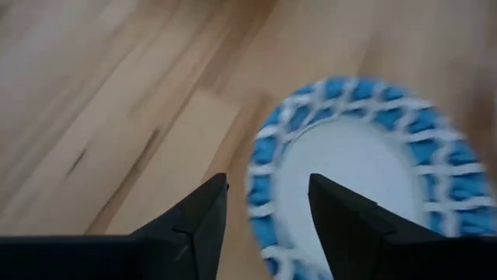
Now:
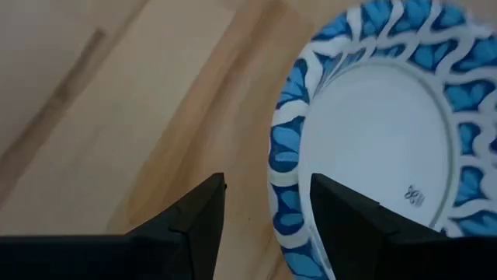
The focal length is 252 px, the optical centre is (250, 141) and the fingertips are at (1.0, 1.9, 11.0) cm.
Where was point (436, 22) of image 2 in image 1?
[384, 95]
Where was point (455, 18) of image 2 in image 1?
[398, 93]
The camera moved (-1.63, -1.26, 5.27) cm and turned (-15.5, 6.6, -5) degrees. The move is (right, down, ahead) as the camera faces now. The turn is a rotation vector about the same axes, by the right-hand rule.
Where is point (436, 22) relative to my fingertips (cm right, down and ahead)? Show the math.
In image 1: (384, 95)
Lens distortion: small
With the camera's turn undone = (384, 95) rotated by (15.5, -6.6, 5) degrees = (364, 35)
Parallax in x = 364 - 436 = -72 px
Pixels from centre = 364 - 250 = 114 px
Depth = (focal length * move right - pixels from centre * move ahead) / parallax = (252 * (-1.63) - 114 * 5.27) / (-72) = (-410.76 - 600.78) / (-72) = -1011.54 / (-72) = 14.0 cm
Right of the camera ≈ 10.5 cm
Down from the camera ≈ -6.7 cm
From the fingertips = (right, down, depth) - fingertips = (10.5, -6.7, 14.0) - (1.0, 1.9, 11.0) = (9.5, -8.6, 3.0) cm
Between the fingers? no
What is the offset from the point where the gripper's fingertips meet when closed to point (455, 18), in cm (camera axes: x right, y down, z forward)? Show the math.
In image 1: (398, 93)
Lens distortion: small
With the camera's turn undone = (398, 93) rotated by (15.5, -6.6, 5) degrees = (378, 35)
Parallax in x = 378 - 455 = -77 px
Pixels from centre = 378 - 250 = 128 px
Depth = (focal length * move right - pixels from centre * move ahead) / parallax = (252 * (-1.63) - 128 * 5.27) / (-77) = (-410.76 - 674.56) / (-77) = -1085.32 / (-77) = 14.1 cm
Right of the camera ≈ 11.6 cm
Down from the camera ≈ -7.0 cm
From the fingertips = (right, down, depth) - fingertips = (11.6, -7.0, 14.1) - (1.0, 1.9, 11.0) = (10.6, -8.9, 3.1) cm
Between the fingers? no
